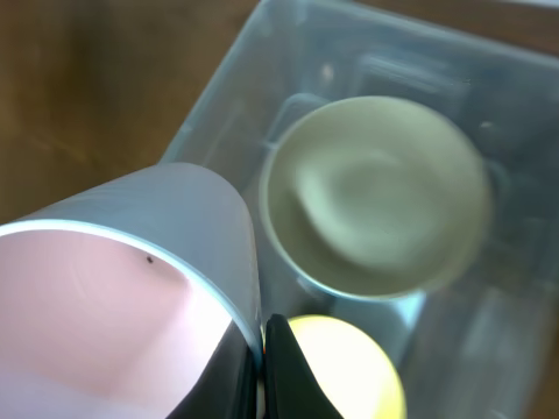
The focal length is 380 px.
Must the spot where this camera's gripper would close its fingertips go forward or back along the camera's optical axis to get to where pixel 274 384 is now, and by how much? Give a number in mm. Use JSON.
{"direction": "back", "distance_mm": 32}

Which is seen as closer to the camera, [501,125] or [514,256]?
[501,125]

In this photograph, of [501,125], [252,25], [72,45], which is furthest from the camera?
[72,45]

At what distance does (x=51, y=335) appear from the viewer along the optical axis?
11.9 centimetres

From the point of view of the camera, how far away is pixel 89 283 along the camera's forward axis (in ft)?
0.448

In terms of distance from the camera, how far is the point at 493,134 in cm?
34.5

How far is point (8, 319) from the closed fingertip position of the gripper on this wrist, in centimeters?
7.5

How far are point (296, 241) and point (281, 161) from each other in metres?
0.070

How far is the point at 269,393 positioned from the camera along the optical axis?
2.43 inches

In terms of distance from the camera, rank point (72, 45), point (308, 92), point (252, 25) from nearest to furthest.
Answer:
point (252, 25) → point (308, 92) → point (72, 45)

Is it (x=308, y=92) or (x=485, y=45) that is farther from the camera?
(x=308, y=92)

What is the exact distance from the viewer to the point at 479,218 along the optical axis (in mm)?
281

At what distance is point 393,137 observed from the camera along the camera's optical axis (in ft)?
1.107

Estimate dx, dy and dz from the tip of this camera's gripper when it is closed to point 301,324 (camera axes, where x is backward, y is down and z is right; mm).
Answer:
(-209, 57, 23)

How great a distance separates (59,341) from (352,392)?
0.249m

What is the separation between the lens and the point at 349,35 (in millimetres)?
319

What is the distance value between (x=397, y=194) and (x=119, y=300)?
0.902 ft

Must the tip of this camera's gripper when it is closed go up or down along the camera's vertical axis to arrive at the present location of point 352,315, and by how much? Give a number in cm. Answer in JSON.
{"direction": "down", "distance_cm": 6.6}

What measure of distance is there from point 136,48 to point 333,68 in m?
0.293

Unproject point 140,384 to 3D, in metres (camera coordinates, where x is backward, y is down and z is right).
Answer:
(-0.130, 0.062, -0.049)

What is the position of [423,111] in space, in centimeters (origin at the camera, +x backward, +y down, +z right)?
(-31.0, -7.9, 11.5)

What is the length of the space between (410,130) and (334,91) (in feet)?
0.325

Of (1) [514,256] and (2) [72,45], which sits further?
(2) [72,45]

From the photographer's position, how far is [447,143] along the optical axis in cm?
30.9

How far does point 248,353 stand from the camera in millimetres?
76

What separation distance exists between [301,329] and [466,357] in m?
0.159

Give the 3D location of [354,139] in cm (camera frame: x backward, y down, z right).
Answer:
(-35.0, -6.4, 6.8)
